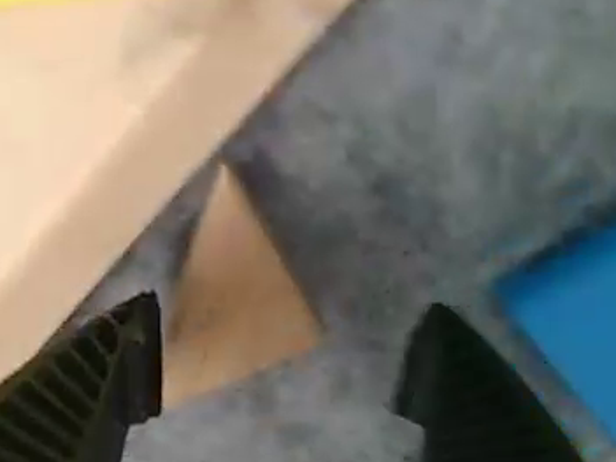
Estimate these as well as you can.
Prompt: How much more distant than the spot at (20, 413) is the small tan triangle at (234, 290)?
Response: 23mm.

Prompt: Say the depth of the spot at (11, 306).
Response: I'd estimate 119mm.

Prompt: Depth of the spot at (67, 404) from the viewer?
Response: Estimated at 102mm.

Prompt: How far does the camera sit from the spot at (241, 239)?
Response: Roughly 117mm.

Prompt: Is the spot at (72, 385) further back in the scene than the spot at (281, 339)?
Response: No

Prompt: What distance separates the spot at (330, 308) from the camera?
Response: 134mm.

